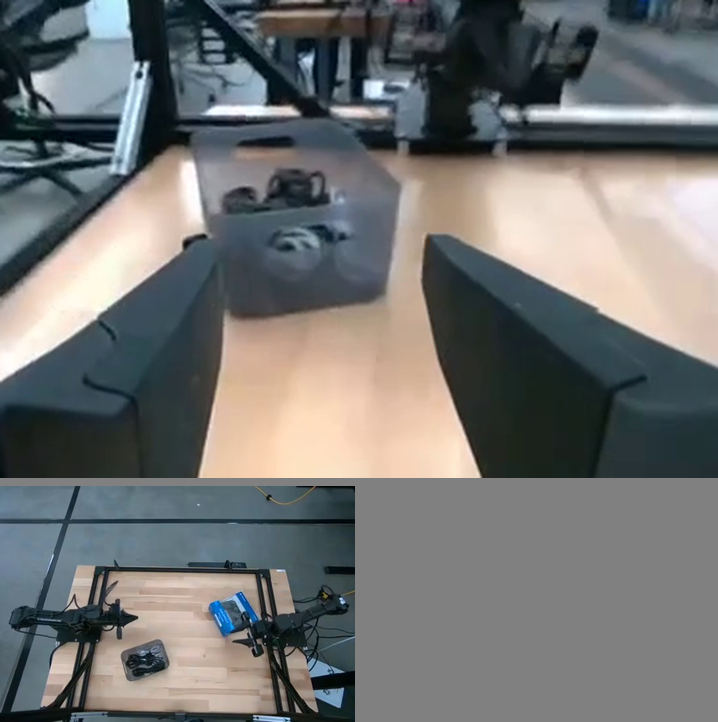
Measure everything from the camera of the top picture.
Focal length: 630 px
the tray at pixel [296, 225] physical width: 13.0 cm
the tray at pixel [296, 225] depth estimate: 42.0 cm
